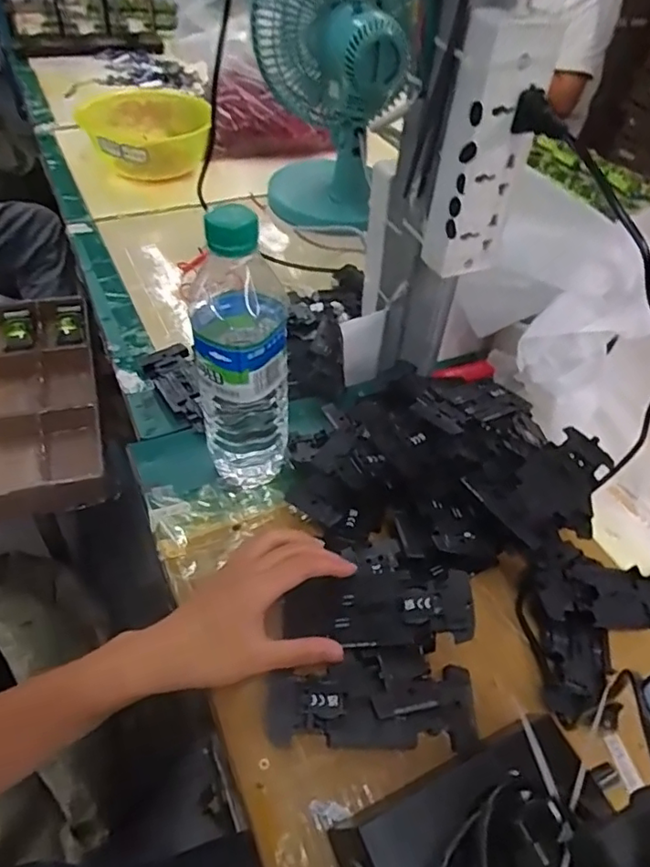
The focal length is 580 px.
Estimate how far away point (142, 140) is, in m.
0.850
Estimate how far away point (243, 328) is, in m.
0.392
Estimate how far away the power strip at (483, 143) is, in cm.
39.8
